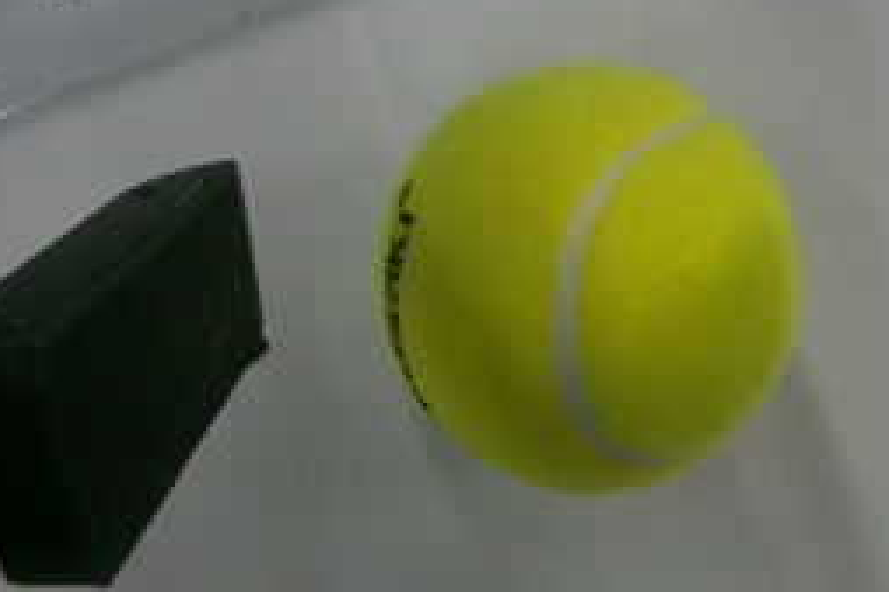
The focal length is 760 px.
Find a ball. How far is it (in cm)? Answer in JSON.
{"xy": [593, 274], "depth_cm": 9.4}
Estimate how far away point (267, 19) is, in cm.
16.6
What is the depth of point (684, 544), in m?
0.150
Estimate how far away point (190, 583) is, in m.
0.151
